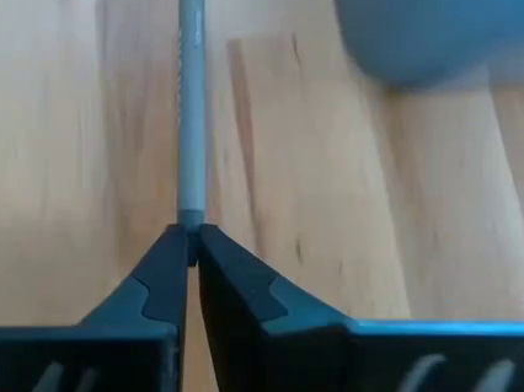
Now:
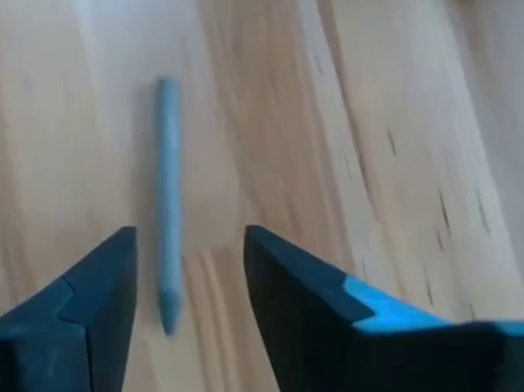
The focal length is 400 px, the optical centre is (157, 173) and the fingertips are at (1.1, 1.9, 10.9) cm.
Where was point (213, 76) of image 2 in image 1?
[106, 154]
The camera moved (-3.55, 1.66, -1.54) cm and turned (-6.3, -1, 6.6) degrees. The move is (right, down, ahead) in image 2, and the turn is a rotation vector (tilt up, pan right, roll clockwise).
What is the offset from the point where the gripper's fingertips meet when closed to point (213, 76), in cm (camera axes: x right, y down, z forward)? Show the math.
In image 1: (106, 154)
Lens distortion: small
Corrected for the turn = (106, 154) rotated by (6.3, 1, -6.6) degrees = (108, 115)
Shift in x = 108 - 213 = -105 px
Pixels from centre = 108 - 157 = -49 px
Depth = (focal length * move right - pixels from centre * move ahead) / shift = (400 * (-3.55) - (-49) * (-1.54)) / (-105) = (-1420 - 75.46) / (-105) = -1495.46 / (-105) = 14.2 cm
Right of the camera = (x - centre x) * depth / focal length = (213 - 157) * 14.2 / 400 = 2.0 cm
Down from the camera = (y - centre y) * depth / focal length = (76 - 173) * 14.2 / 400 = -3.4 cm
From the fingertips = (right, down, depth) - fingertips = (2.0, -3.4, 14.2) - (1.1, 1.9, 10.9) = (0.9, -5.3, 3.3) cm
Would the fingertips close on that exact spot? no
